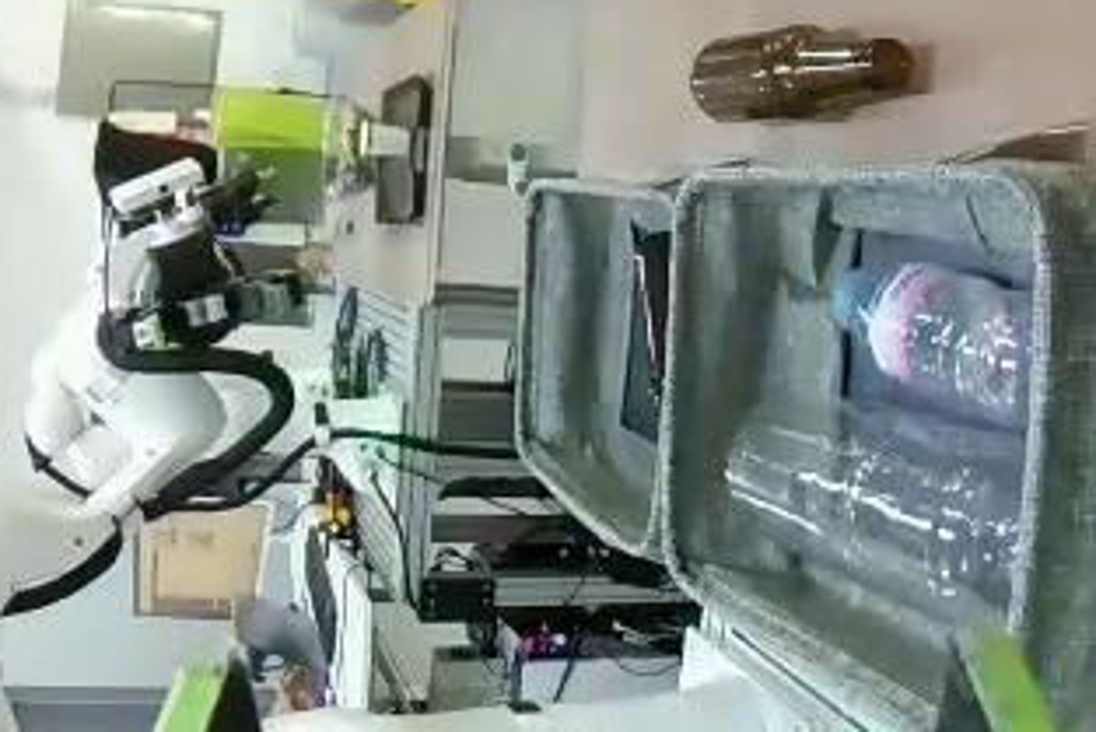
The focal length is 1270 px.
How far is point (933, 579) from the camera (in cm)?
58.2
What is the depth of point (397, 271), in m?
2.483
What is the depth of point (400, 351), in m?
2.501
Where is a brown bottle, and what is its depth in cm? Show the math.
Pixel: (786, 71)
Opposite edges: (799, 25), (804, 116)
Apparent size = √((804 - 799)² + (116 - 25)²) = 91 px
Real size ≈ 5.1 cm
Depth = focal length · real size / apparent size = 1270 · 5.1 / 91 = 71.2 cm
